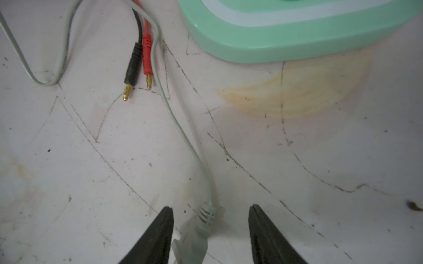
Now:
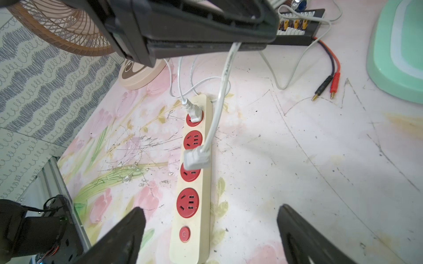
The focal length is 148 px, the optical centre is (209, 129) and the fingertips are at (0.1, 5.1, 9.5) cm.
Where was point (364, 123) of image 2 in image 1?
[200, 116]
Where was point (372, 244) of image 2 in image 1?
out of view
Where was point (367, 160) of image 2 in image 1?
[216, 175]
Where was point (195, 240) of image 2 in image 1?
out of view
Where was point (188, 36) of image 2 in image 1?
out of view
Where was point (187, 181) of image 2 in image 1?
out of view
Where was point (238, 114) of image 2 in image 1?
[19, 169]
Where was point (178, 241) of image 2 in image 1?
out of view
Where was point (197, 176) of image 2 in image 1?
out of view
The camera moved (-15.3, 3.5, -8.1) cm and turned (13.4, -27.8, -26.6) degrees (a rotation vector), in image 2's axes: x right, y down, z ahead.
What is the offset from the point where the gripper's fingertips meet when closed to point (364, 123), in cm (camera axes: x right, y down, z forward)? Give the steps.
Same point in image 1: (200, 116)
Lens distortion: small
With the camera's turn undone = (200, 116) rotated by (-13.4, 27.8, 26.6) degrees = (273, 166)
Disparity in x = 273 − 364 = -91 px
Pixels from centre = 273 − 209 = 64 px
Depth = (focal length × move right − pixels from centre × move ahead) ÷ disparity = (148 × (-15.3) − 64 × (-8.1)) ÷ (-91) = (-2264.4 − (-518.4)) ÷ (-91) = -1746 ÷ (-91) = 19.2 cm
Right of the camera ≈ 20.1 cm
Down from the camera ≈ -0.6 cm
Offset = (right, down, depth) − fingertips = (20.1, -0.6, 19.2) − (0.1, 5.1, 9.5) = (20.0, -5.7, 9.7) cm
Between the fingers? no
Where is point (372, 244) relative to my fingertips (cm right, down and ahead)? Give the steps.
Same point in image 1: out of view, so can't triangulate
Depth ≈ 14.7 cm
Right of the camera ≈ 16.2 cm
Down from the camera ≈ 10.7 cm
Offset = (right, down, depth) − fingertips = (16.2, 10.7, 14.7) − (0.1, 5.1, 9.5) = (16.1, 5.6, 5.2) cm
Between the fingers? no
